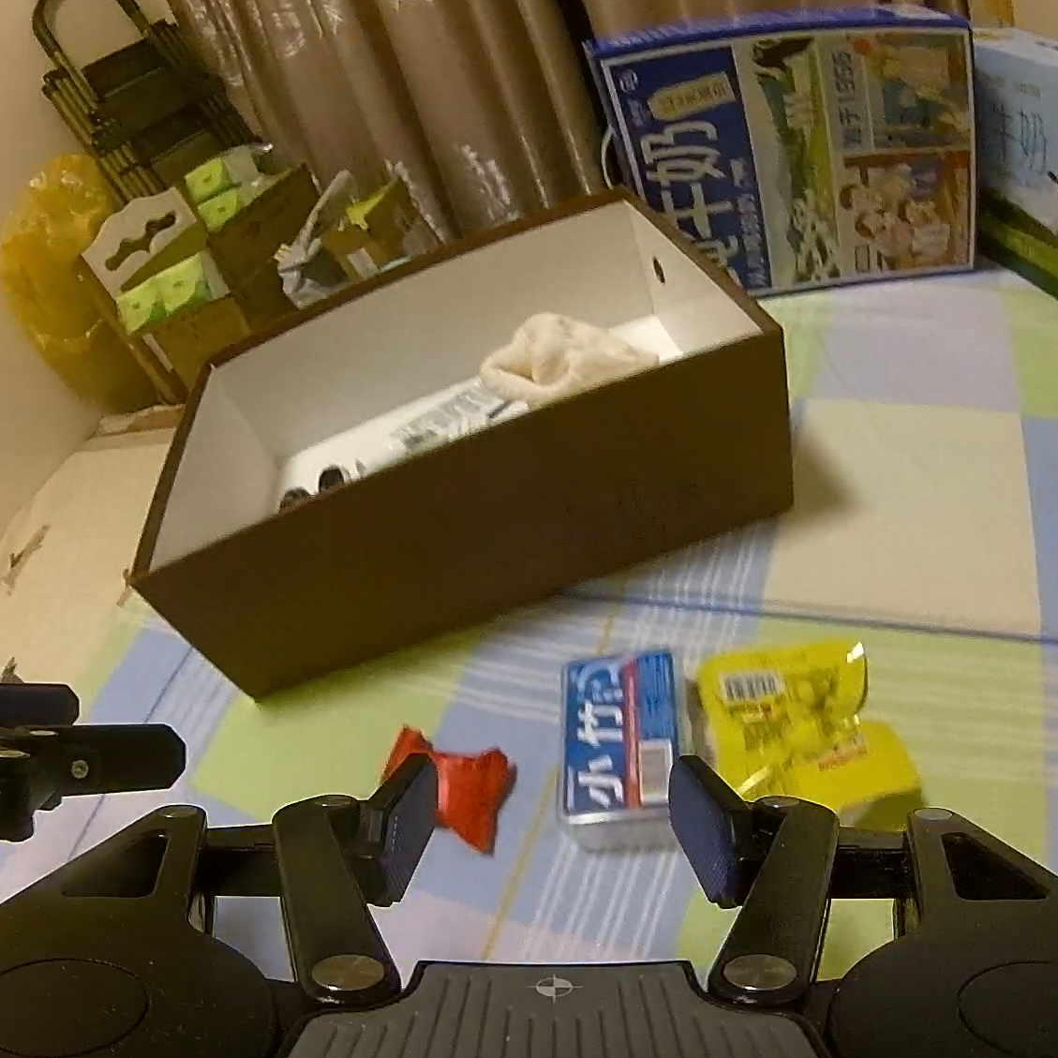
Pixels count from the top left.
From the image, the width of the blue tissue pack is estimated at 1.9in.
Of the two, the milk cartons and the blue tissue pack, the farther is the milk cartons.
